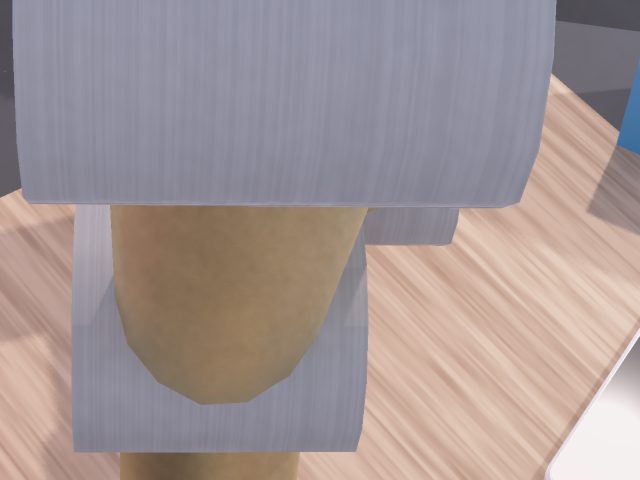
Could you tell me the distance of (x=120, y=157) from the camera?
0.268 metres

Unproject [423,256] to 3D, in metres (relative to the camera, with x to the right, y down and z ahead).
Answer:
(0.044, 0.007, 0.784)

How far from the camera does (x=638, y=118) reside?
2.692 ft

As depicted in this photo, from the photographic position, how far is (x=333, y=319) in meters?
0.474

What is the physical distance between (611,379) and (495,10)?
0.494 m

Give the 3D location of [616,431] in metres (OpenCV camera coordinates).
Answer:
(0.116, 0.075, 0.720)

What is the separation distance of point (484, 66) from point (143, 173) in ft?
0.173

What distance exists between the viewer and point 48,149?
265 millimetres

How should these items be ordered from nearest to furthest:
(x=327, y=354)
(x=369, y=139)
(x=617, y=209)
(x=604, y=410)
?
(x=369, y=139)
(x=327, y=354)
(x=604, y=410)
(x=617, y=209)

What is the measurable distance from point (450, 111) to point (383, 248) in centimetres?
52.0

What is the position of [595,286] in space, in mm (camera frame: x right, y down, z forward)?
(117, 20, 780)

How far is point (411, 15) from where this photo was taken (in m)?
0.259

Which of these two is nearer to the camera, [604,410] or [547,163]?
[604,410]

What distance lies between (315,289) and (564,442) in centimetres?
34.9

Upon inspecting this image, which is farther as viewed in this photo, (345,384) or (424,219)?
(424,219)

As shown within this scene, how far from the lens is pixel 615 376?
738 mm

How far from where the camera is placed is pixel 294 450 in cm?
49.8

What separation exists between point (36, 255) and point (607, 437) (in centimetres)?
24.6

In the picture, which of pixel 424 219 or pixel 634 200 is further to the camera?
pixel 634 200

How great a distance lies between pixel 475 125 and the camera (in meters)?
0.267

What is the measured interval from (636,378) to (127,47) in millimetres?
513

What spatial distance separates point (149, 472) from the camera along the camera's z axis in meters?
0.523

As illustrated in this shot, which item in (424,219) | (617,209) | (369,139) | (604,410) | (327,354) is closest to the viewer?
(369,139)
